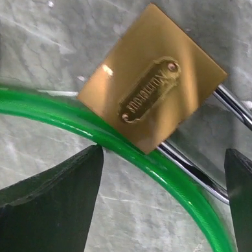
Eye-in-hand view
What's the distance between the brass padlock at (153, 87) and the spot at (198, 166), in meters? Answer: 0.06 meters
Pick the farther one: the spot at (18, 97) or the brass padlock at (153, 87). Answer: the spot at (18, 97)
Give me the range from the camera to the spot at (90, 118). Report lengths in meters. Answer: 0.16 meters
the depth at the spot at (198, 166), in meters? Answer: 0.15 meters
What's the straight distance from the spot at (18, 97) over to the spot at (110, 117), in meters? Answer: 0.06 meters
Would you say the spot at (110, 117) or the spot at (98, 250) is farther from the camera? Answer: the spot at (98, 250)
Where along the depth axis is the spot at (58, 66), counting from the camera, in meters? Answer: 0.15 meters
